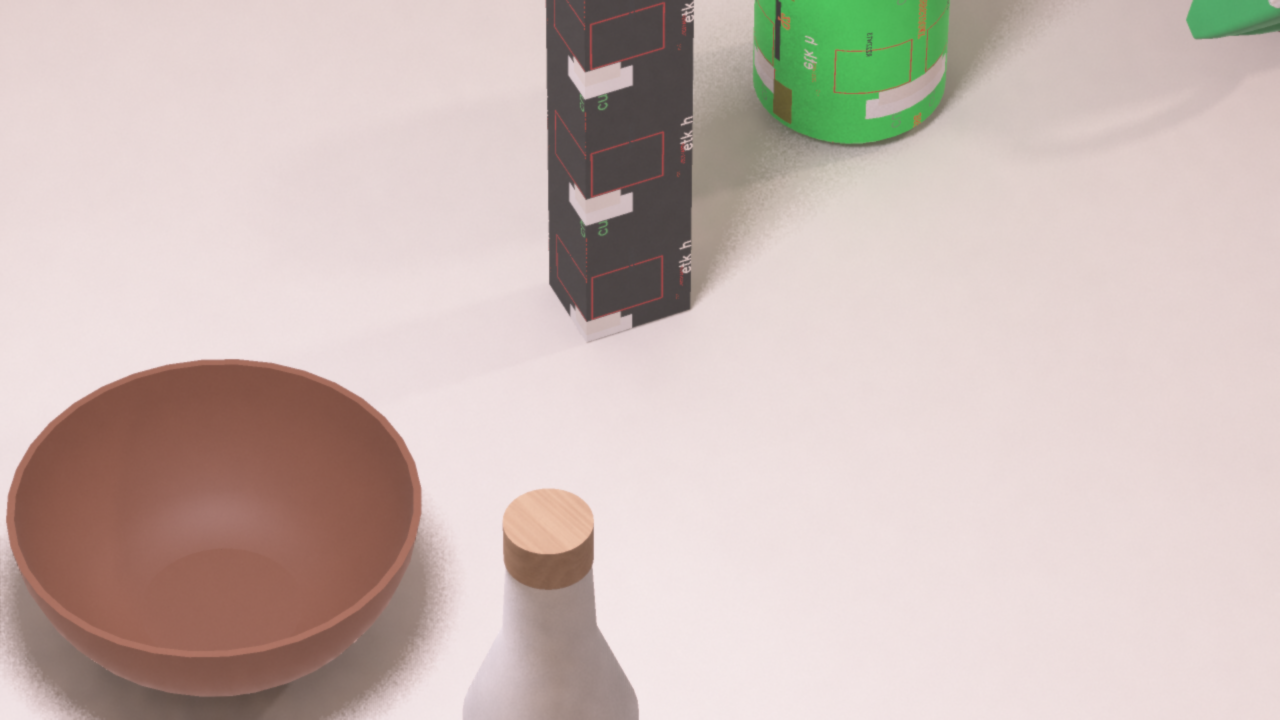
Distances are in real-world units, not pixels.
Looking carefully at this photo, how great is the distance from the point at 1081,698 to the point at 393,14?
1.548 feet

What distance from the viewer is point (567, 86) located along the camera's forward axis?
2.176 m

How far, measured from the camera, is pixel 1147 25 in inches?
94.08

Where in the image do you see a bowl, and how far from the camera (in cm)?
[215,524], 217.2 cm

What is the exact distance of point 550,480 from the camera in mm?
2198

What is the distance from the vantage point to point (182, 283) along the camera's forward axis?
7.467 feet

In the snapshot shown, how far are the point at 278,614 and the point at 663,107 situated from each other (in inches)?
9.65

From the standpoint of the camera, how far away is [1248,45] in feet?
7.810

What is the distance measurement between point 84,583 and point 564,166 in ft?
0.823

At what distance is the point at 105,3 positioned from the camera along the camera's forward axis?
7.868 feet

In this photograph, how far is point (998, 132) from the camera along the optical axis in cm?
234.1

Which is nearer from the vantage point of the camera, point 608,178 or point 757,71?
point 608,178

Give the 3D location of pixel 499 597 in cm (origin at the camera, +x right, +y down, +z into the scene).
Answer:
(-5.3, 9.0, 215.3)

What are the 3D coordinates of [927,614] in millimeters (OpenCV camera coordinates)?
(109, 96, 2147)

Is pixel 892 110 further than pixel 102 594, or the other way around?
pixel 892 110

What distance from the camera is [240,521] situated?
2172mm

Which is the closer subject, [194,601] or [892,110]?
[194,601]

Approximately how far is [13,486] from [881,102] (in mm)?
418
